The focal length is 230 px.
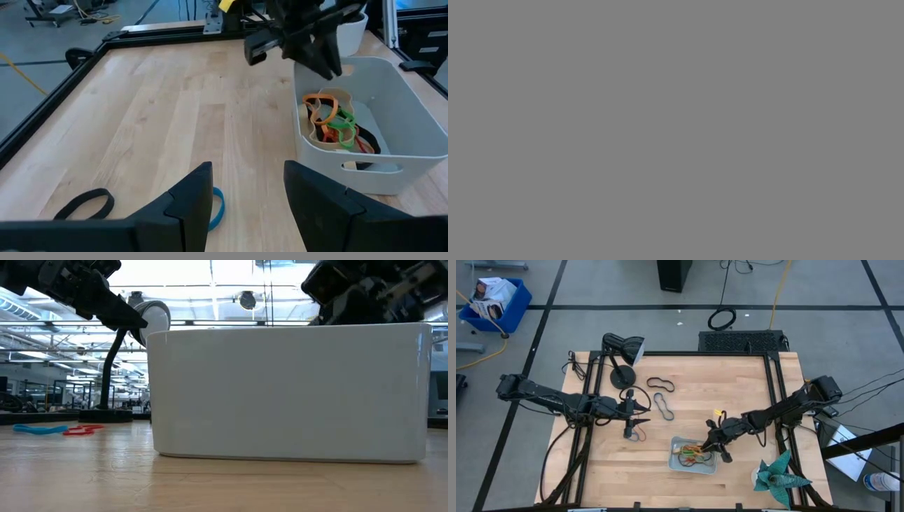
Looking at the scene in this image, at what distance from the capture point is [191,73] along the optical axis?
502 millimetres

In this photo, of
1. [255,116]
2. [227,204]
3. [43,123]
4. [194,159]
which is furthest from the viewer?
[43,123]

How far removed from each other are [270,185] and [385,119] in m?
0.196

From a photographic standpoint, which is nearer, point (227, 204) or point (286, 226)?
point (286, 226)

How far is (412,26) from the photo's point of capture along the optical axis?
22.50 inches

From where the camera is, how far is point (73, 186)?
310mm

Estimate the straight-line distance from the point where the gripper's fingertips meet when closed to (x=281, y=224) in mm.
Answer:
173

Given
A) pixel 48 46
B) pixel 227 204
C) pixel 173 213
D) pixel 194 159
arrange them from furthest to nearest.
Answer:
1. pixel 48 46
2. pixel 194 159
3. pixel 227 204
4. pixel 173 213

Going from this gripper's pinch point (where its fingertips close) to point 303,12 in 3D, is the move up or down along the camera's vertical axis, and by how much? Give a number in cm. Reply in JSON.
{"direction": "up", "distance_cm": 17.5}

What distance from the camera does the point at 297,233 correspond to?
241mm

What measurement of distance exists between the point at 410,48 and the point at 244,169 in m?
0.618

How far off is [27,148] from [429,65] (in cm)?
74.5

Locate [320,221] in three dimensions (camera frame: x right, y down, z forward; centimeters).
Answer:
(3.1, 3.0, 7.4)

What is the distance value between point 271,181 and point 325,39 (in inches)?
7.90

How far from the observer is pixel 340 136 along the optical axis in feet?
0.931

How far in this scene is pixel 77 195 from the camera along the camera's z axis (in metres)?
0.300

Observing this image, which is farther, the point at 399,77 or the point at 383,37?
the point at 383,37

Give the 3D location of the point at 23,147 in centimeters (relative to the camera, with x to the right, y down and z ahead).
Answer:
(-34.1, 3.1, 37.7)

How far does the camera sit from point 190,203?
0.066 metres

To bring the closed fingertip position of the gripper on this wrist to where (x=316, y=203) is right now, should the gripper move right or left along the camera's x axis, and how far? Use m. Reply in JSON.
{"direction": "right", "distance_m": 0.020}

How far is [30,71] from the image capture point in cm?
240.4

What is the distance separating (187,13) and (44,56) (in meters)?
1.860

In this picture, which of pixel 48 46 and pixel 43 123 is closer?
pixel 43 123

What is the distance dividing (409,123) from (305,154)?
14.1 centimetres

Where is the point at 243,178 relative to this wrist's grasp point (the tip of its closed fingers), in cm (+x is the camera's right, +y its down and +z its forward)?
(1.3, 4.6, 18.8)

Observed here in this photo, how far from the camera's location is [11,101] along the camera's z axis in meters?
2.020

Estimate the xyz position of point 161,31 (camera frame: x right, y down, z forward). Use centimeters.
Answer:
(-18.8, -28.8, 66.6)
